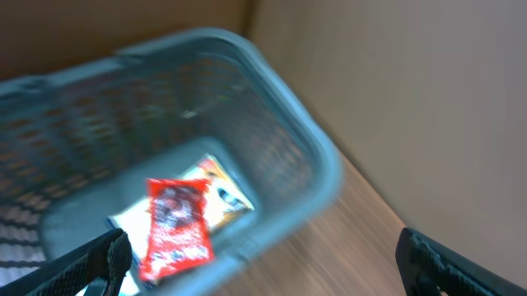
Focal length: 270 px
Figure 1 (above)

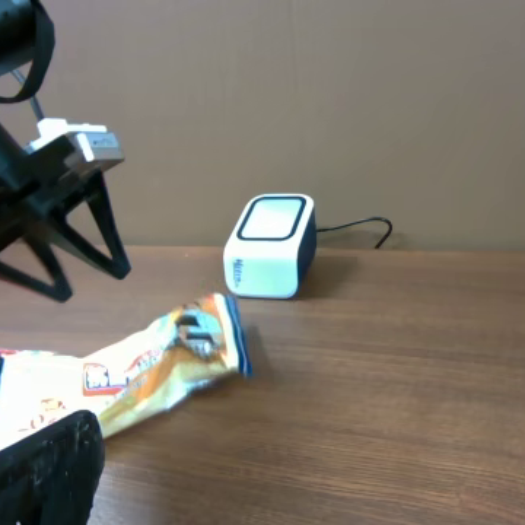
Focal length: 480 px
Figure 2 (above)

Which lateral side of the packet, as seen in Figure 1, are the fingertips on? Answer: Right
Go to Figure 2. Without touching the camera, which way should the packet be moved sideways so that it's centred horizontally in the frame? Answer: Right
